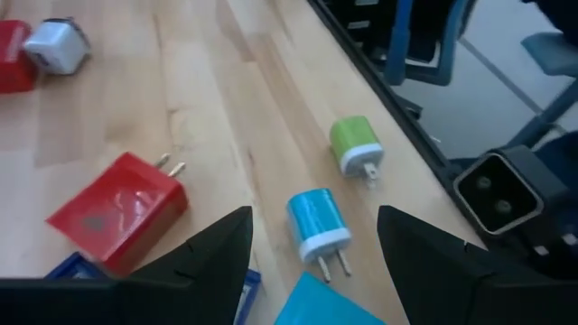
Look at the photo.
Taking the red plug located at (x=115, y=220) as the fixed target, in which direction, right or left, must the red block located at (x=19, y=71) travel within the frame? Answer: right
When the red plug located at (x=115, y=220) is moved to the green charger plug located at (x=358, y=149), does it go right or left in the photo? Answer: right
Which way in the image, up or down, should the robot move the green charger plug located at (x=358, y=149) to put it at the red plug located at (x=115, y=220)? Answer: down
